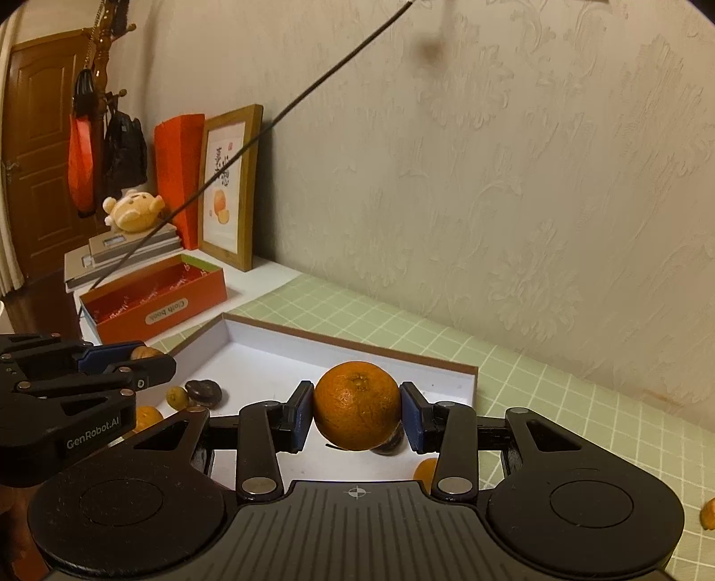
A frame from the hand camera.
**Question:** Tell me the distance between the camera and the green-yellow fruit seen at (x=177, y=397).
**Answer:** It's 0.32 metres away.

**Question:** Is it the surface at (x=291, y=51) or the green checked mat seen at (x=559, y=385) that's farther from the camera?
**Answer:** The surface at (x=291, y=51) is deeper.

**Question:** Along the viewing direction, how far away is the dark fruit seen at (x=203, y=392)?
**Answer:** Around 0.32 metres.

**Question:** How far is the large orange seen at (x=356, y=405) from me, looking through this camera?
**Answer:** 0.12 metres, roughly.

**Question:** How far does the camera sit from the surface at (x=317, y=67)?
**Answer:** Roughly 0.47 metres.

**Question:** Can you tell how far the surface at (x=626, y=312) is from the camera?
**Answer:** Around 0.32 metres.

**Question:** Is it the case that the surface at (x=184, y=238) lies farther from the camera than the surface at (x=467, y=174)?
**Answer:** Yes

